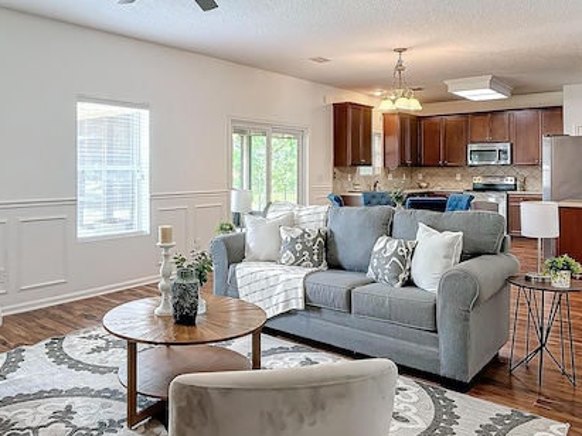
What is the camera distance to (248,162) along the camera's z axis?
7.08 meters

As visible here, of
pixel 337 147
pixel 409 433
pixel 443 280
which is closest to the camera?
pixel 409 433

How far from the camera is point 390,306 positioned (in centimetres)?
329

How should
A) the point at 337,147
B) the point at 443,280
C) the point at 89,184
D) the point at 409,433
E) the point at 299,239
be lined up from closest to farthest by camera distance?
the point at 409,433 < the point at 443,280 < the point at 299,239 < the point at 89,184 < the point at 337,147

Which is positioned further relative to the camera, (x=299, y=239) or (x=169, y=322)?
(x=299, y=239)

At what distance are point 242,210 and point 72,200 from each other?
5.81ft

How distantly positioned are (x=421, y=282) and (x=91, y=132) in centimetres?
358

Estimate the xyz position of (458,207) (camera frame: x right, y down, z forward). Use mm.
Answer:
(2016, -156, 6261)

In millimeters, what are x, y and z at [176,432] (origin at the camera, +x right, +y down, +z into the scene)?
(-279, 509, 1191)

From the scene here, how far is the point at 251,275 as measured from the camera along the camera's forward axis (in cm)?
392

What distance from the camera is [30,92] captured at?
4.28m

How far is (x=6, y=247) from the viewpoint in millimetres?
4242

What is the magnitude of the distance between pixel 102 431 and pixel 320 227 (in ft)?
8.07

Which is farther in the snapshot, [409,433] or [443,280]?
[443,280]

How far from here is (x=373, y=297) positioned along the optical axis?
11.0 feet

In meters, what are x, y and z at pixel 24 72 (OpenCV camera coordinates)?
(-2.52, -1.37, 4.22)

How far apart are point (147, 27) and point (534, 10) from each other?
12.1ft

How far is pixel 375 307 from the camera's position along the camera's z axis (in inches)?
132

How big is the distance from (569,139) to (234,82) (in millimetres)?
4685

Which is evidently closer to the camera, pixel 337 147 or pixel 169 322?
pixel 169 322

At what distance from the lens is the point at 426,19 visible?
474cm

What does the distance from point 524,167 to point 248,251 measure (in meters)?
7.68

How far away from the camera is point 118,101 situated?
508cm
